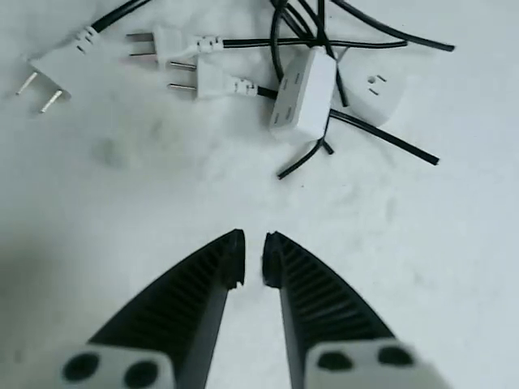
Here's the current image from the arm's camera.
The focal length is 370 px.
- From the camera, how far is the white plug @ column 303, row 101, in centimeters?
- The white plug @ column 303, row 101 sits about 19.5 centimeters away.
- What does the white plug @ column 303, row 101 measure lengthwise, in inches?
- It comes to about 2.1 inches.
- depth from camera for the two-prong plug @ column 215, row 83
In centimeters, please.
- About 22.1 centimeters from the camera.
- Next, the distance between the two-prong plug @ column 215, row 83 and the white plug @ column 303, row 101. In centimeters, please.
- Best guess: 5.8 centimeters.
